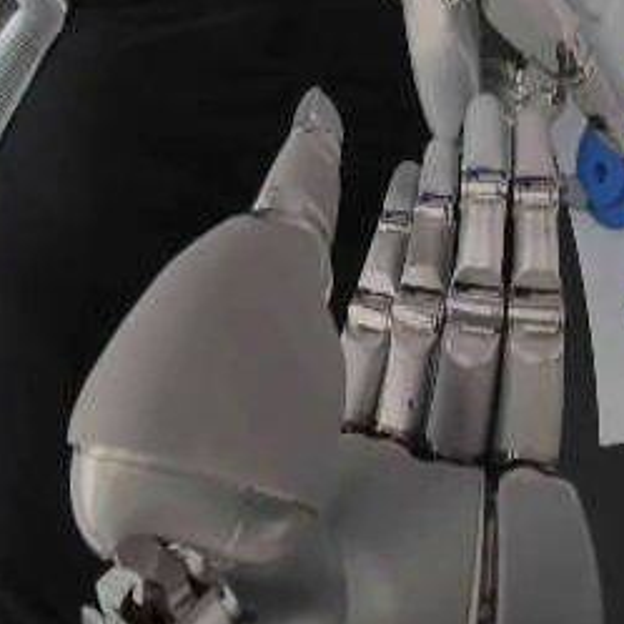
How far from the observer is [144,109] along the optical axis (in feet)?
2.945

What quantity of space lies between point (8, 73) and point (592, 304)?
5.720ft

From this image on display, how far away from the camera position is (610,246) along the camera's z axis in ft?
0.656

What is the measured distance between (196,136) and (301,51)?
1.203ft

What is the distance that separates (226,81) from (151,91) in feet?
0.882

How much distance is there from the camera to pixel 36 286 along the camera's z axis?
2.552 ft

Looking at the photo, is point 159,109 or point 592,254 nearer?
point 592,254

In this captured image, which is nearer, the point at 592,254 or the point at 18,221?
the point at 592,254

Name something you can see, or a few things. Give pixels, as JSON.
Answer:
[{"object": "gear", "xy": [617, 174]}]

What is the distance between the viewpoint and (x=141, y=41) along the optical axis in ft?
3.289

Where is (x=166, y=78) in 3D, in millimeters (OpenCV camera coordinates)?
(-469, -580, 920)

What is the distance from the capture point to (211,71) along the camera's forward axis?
2.940 feet

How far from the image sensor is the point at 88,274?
2.550 ft

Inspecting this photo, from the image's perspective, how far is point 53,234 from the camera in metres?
0.820

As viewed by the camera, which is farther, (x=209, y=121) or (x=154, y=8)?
(x=154, y=8)

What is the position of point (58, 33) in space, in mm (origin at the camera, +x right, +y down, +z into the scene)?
(-1192, -974, 1092)

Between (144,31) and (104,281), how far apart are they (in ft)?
2.751

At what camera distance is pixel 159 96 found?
90.2 cm
